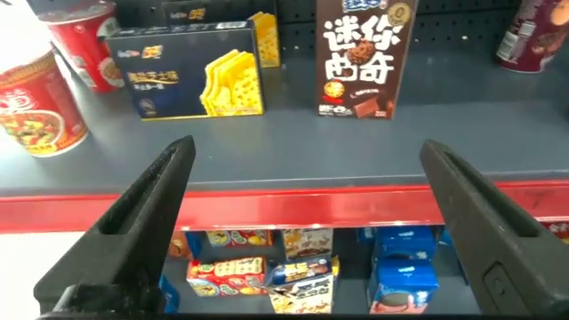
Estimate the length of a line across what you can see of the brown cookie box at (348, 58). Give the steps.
Actual size ≈ 8.7 cm
Edges: (317, 58), (404, 59)
Apparent size = √((404 - 317)² + (59 - 58)²) = 87 px
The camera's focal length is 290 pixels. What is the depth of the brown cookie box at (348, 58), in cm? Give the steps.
Depth = focal length · actual size / apparent size = 290 · 8.7 / 87 = 29.0 cm
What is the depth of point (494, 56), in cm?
44.7
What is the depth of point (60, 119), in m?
0.309
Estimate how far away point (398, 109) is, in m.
0.346
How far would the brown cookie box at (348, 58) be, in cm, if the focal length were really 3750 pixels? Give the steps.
Depth = focal length · actual size / apparent size = 3750 · 8.7 / 87 = 375.0 cm
